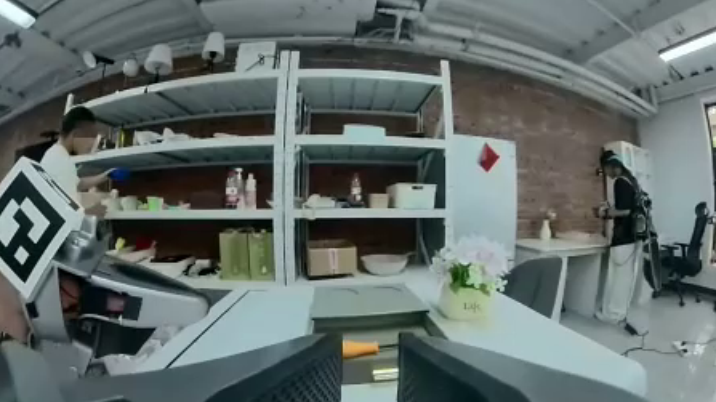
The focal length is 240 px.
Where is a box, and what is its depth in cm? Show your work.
Position in the image: (329, 258)
Endpoints: (306, 258), (356, 258)
Apparent size = 356 - 306 = 50 px
Real size: about 28.5 cm
Distance = focal length * real size / apparent size = 240 * 28.5 / 50 = 136.8 cm
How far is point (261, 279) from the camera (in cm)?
134.1
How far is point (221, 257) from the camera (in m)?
1.284
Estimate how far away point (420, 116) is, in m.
1.939
